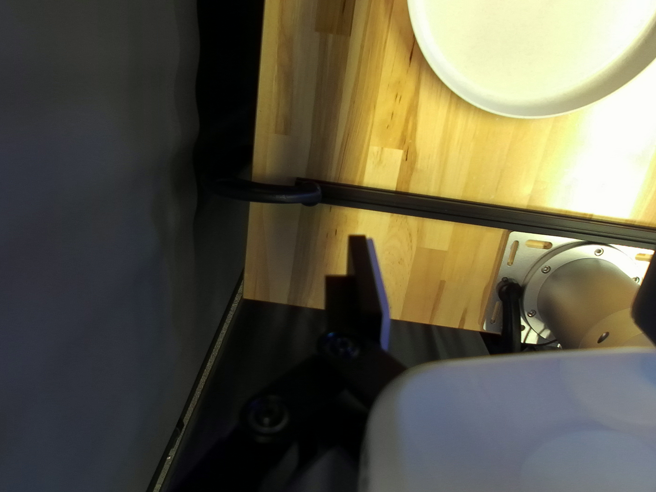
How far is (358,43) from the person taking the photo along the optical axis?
46.5 centimetres

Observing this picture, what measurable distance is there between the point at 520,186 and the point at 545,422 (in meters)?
0.484

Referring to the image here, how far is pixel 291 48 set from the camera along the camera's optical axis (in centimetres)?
46.9

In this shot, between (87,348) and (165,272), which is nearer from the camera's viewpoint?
(87,348)

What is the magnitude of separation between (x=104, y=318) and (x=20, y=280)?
0.416 feet

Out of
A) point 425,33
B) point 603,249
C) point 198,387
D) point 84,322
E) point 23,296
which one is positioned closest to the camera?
point 23,296

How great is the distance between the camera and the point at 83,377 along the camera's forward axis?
0.426 metres

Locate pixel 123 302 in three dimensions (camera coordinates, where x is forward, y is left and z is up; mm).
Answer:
(479, 207, -57)

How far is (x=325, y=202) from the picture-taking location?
20.22 inches

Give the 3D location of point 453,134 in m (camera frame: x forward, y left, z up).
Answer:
(0.495, -0.126, 0.113)

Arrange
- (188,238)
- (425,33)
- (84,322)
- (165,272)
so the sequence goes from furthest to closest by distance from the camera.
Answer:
1. (188,238)
2. (165,272)
3. (425,33)
4. (84,322)

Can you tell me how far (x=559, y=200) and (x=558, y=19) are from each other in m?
0.174

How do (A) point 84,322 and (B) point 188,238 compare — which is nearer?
(A) point 84,322

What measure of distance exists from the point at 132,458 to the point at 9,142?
0.422 meters

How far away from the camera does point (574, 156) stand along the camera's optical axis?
0.500 metres

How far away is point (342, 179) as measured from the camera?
0.516 meters

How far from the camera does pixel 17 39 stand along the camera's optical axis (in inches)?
11.43

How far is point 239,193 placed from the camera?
1.543 feet

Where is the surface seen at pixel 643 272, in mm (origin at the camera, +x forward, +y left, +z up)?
(510, -324, -28)

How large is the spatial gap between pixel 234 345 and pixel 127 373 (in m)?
0.248

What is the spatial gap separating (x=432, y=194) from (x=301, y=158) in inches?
5.67

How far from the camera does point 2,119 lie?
0.289 meters

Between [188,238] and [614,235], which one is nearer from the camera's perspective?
[614,235]
